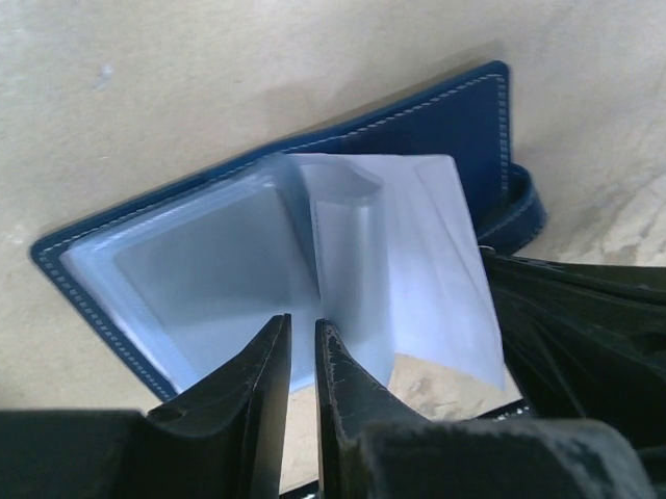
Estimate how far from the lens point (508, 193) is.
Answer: 6.8 in
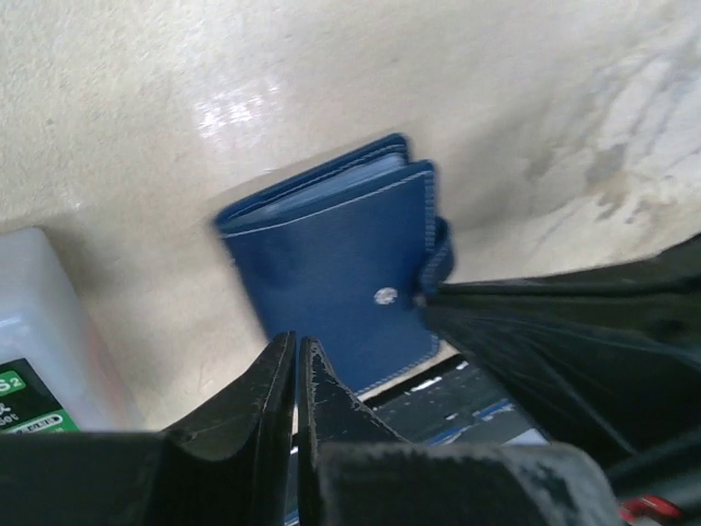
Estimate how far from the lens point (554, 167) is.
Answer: 8.6 in
